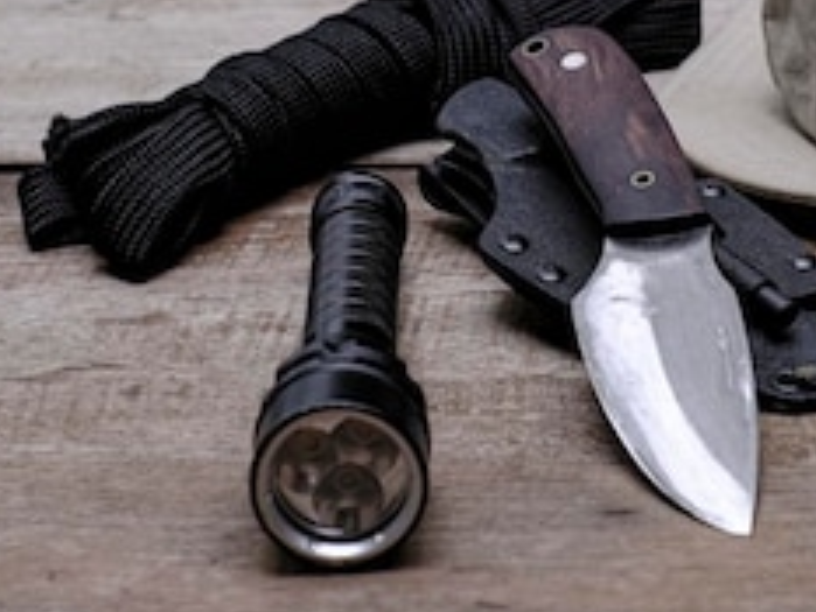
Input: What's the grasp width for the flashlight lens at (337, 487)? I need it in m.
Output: 0.05 meters
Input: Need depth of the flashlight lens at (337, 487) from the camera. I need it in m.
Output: 1.32 meters
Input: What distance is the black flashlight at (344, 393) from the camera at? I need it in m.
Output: 1.30 meters
